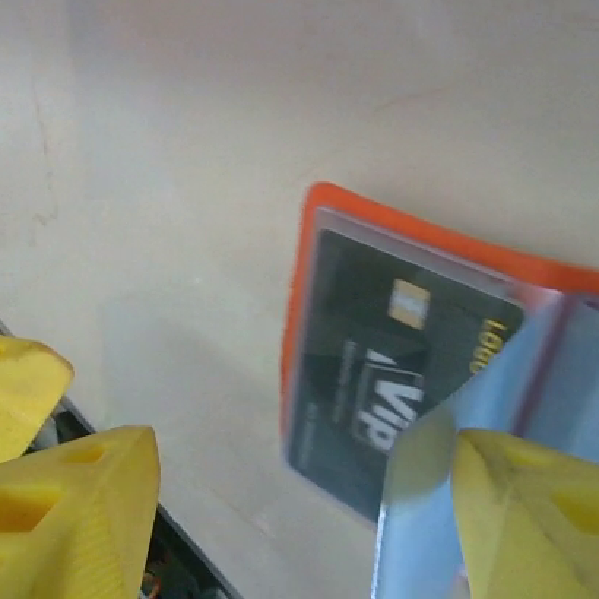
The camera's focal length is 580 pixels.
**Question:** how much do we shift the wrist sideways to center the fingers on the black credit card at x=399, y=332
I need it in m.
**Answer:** 0.023 right

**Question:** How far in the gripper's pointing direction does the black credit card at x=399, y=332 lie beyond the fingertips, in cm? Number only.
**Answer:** 5.0

